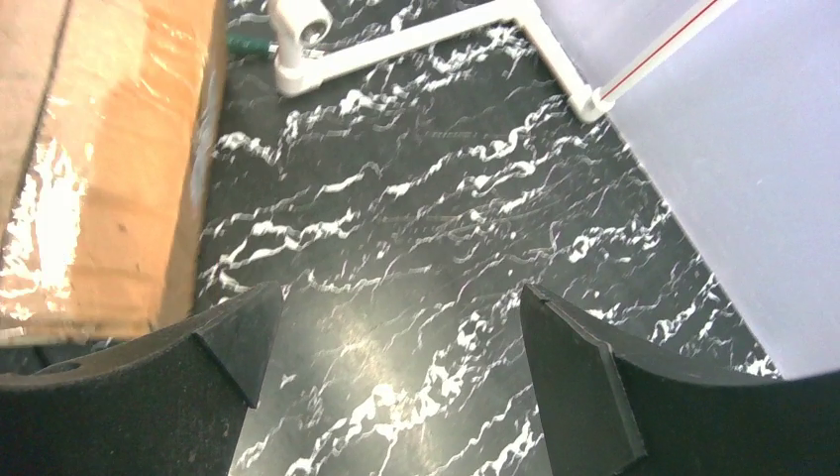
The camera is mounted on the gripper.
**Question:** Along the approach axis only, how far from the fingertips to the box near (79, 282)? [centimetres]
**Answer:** approx. 4.7 centimeters

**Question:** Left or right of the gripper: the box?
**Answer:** left

